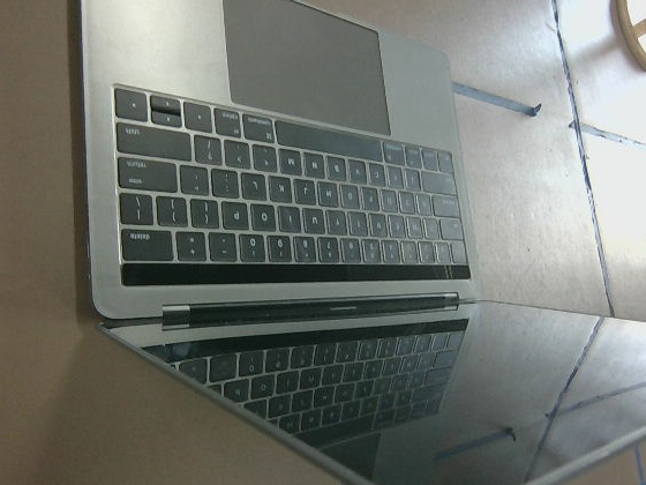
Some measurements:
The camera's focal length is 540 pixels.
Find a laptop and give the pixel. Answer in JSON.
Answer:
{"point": [290, 207]}
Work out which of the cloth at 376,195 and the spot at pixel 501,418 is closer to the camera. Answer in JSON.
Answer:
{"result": null}
